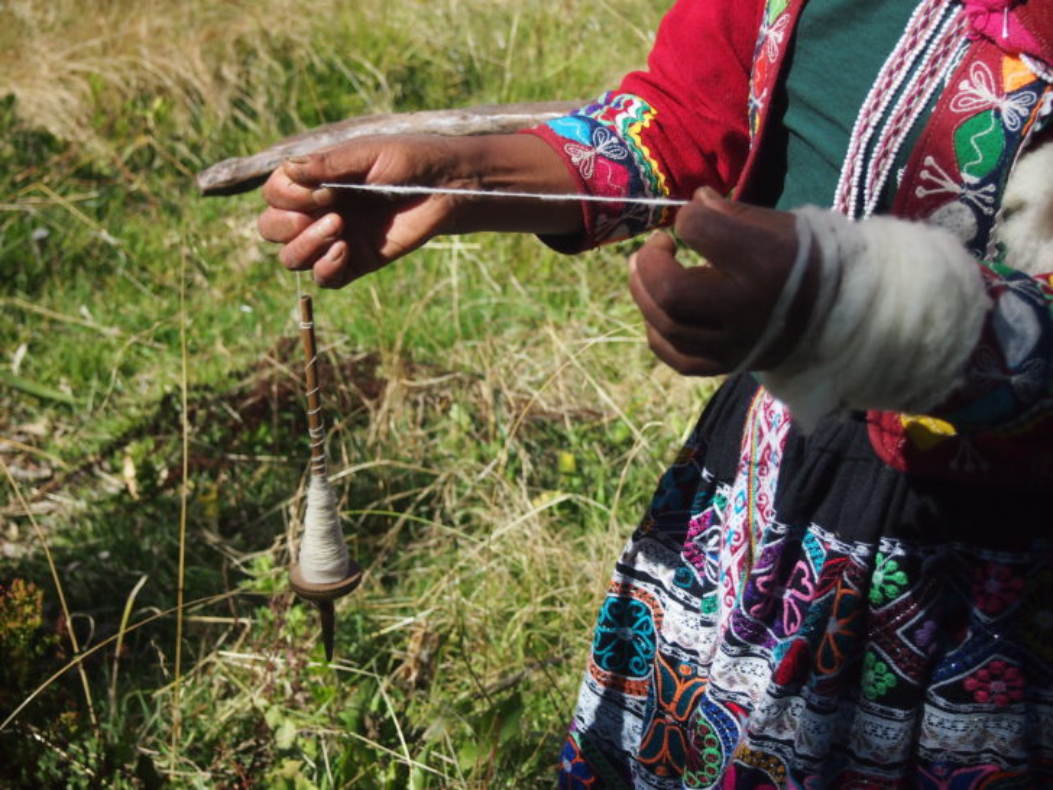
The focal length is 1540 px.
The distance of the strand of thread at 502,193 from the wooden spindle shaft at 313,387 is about 223 mm.
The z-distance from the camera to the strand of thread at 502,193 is 1148 mm.
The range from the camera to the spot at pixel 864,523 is 1042 mm.
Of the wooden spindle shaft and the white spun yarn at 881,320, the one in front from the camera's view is the white spun yarn.
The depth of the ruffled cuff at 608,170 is 1191 mm.
